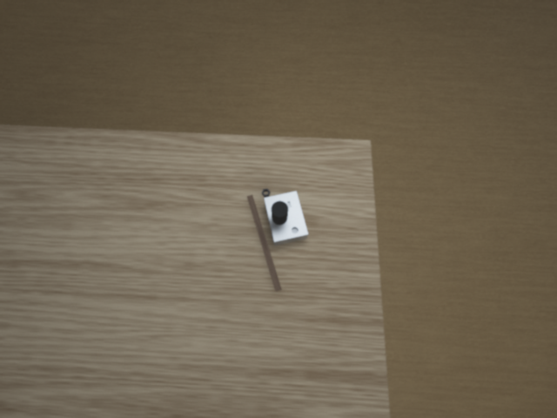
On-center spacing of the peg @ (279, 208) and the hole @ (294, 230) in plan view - 4.0 centimetres
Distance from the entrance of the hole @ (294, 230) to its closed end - 1.0 centimetres
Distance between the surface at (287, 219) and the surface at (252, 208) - 8.4 centimetres
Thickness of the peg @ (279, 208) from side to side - 3.2 centimetres
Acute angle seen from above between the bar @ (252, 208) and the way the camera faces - 17 deg
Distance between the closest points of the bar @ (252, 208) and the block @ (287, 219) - 1.2 centimetres
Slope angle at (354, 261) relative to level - 0 deg
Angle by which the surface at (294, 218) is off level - 0 deg
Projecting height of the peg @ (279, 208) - 4.9 centimetres
